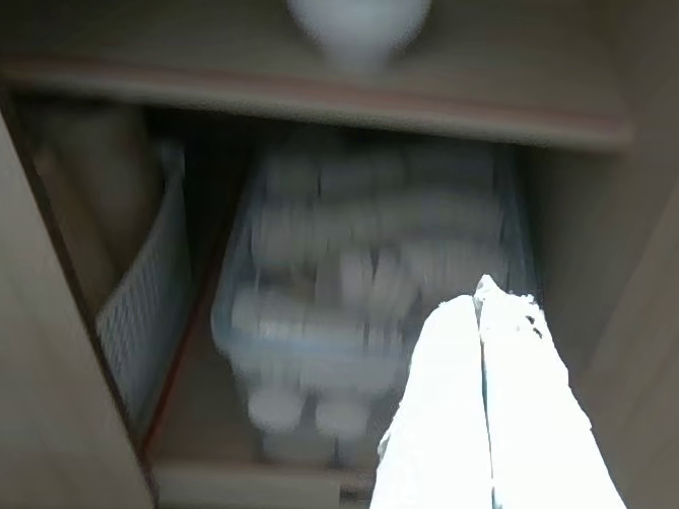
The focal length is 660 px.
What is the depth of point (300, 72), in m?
0.48
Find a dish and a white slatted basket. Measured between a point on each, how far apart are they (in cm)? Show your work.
Dish: at (360, 11), depth ≈ 45.0 cm
White slatted basket: at (142, 305), depth ≈ 68.4 cm
Offset in the image plane ≈ 31.6 cm
Depth offset = 68.4 - 45.0 = 23.4 cm
Distance = sqrt(offset in the image plane^2 + depth offset^2) = sqrt(31.6^2 + 23.4^2) = 39.3 cm
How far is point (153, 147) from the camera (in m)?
0.76
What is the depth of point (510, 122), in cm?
48.4
